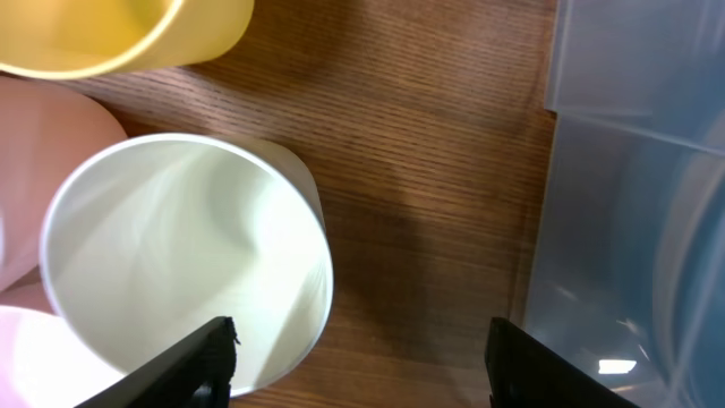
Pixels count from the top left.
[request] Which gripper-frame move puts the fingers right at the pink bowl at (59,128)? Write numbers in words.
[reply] Eleven centimetres left, four centimetres up, six centimetres forward.
